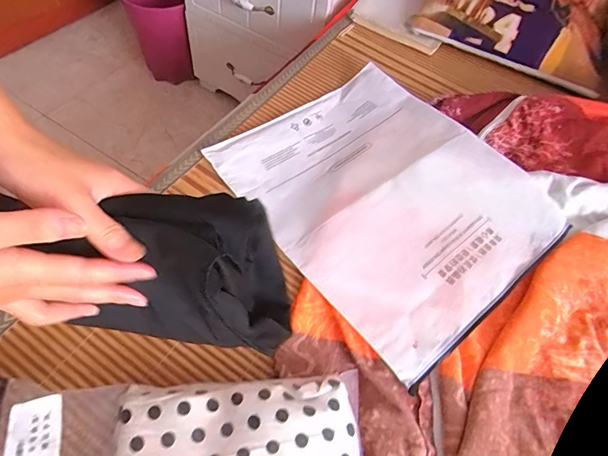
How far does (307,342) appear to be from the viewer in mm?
459

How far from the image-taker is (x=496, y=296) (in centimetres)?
48.0

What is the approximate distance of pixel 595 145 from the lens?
61.2 centimetres

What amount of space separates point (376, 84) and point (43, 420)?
2.100 ft

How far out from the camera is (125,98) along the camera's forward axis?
125.6cm

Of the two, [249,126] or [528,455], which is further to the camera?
[249,126]

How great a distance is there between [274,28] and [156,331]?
0.827 metres

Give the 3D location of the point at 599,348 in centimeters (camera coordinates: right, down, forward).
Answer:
(35.2, 14.3, 47.7)

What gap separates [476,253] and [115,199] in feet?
1.361

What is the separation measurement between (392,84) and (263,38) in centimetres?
44.4

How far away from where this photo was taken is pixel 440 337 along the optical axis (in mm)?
455

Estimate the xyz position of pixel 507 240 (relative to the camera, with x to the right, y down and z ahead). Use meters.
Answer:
(0.261, 0.016, 0.515)

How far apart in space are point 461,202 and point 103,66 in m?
1.242

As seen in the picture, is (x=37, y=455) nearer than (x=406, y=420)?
Yes

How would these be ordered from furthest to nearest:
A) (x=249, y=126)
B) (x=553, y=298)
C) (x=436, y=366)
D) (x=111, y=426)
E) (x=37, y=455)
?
(x=249, y=126)
(x=553, y=298)
(x=436, y=366)
(x=111, y=426)
(x=37, y=455)

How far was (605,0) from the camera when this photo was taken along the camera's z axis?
719 mm

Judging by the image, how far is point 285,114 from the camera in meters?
0.646

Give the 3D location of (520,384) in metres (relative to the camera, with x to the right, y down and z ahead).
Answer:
(0.245, 0.177, 0.455)

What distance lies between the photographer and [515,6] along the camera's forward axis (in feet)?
2.414

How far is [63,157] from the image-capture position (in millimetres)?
263

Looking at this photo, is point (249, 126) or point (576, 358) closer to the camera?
point (576, 358)

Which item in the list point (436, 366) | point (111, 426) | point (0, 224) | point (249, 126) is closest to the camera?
point (0, 224)

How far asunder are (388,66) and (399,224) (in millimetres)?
394
